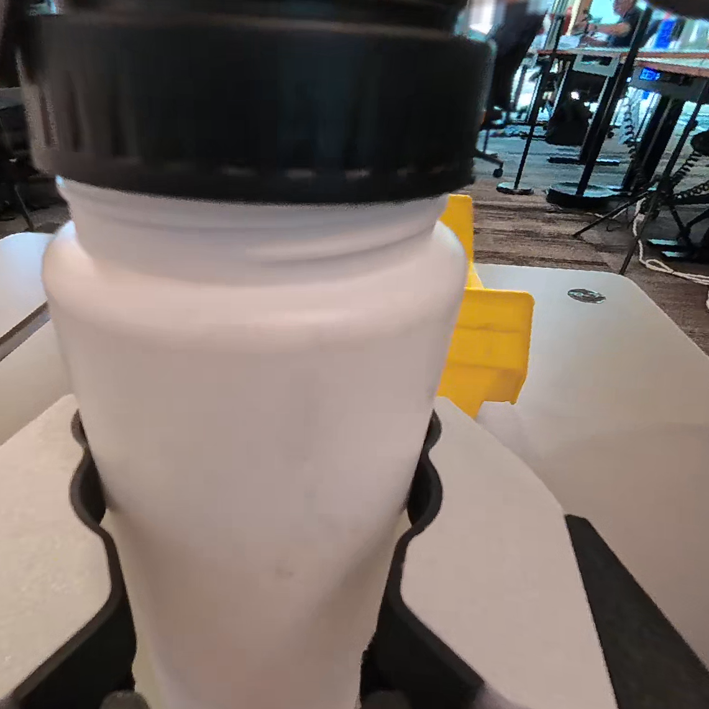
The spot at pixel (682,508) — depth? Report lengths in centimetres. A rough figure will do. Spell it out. thirty-one centimetres
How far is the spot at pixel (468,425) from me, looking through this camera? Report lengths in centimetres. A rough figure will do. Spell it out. twelve centimetres
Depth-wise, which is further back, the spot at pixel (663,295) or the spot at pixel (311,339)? the spot at pixel (663,295)
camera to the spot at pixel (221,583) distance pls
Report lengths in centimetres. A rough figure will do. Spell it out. eight centimetres
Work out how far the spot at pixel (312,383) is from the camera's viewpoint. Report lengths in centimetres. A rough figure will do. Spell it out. seven centimetres
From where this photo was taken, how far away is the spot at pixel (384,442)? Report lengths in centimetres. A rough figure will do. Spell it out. eight centimetres
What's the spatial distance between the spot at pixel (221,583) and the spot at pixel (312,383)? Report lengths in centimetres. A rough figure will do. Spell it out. five centimetres
